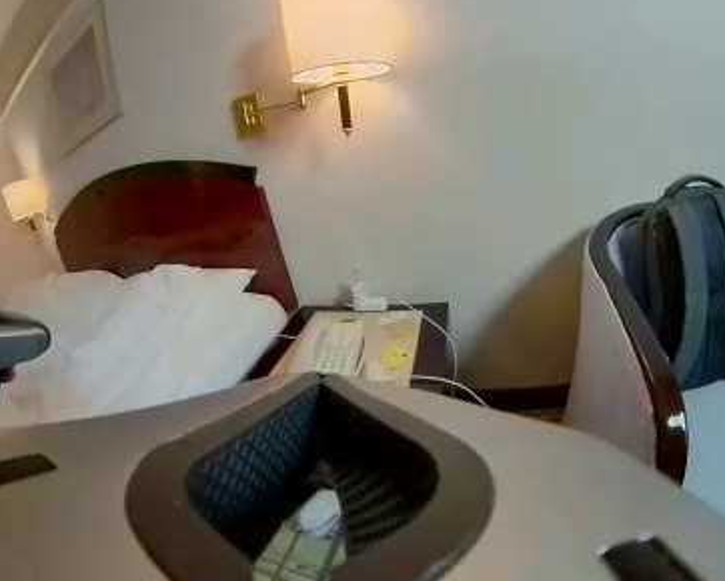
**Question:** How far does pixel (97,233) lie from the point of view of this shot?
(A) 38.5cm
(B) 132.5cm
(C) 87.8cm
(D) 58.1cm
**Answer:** B

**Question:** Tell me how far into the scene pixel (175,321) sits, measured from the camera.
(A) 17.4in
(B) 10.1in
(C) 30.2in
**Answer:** C

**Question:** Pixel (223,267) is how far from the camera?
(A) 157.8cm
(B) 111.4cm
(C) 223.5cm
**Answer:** B

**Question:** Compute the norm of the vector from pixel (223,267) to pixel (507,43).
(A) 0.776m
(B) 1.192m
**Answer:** B

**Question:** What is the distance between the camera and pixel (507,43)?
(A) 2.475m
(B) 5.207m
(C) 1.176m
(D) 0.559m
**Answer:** D

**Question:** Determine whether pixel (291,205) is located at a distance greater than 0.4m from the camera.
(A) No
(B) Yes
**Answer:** B

